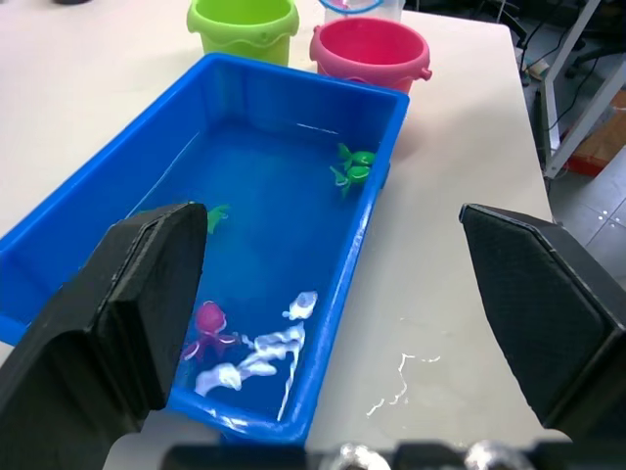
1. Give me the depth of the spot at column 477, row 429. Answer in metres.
0.226m
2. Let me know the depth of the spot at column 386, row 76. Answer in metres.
0.343m
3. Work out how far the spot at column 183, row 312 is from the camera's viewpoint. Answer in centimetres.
8.0cm
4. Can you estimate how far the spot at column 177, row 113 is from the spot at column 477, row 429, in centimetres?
31.9cm
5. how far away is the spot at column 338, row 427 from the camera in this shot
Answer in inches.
8.7in
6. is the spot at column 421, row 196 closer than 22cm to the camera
No
